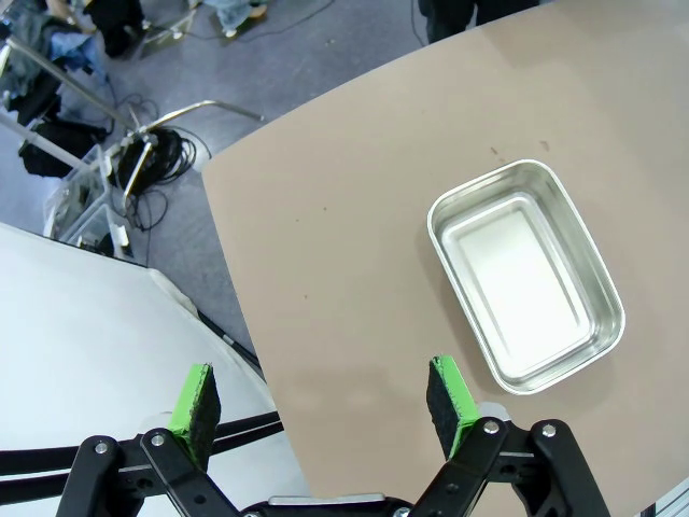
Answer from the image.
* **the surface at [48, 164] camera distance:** 67.4 inches
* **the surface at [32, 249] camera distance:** 35.7 inches
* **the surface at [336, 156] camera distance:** 16.7 inches
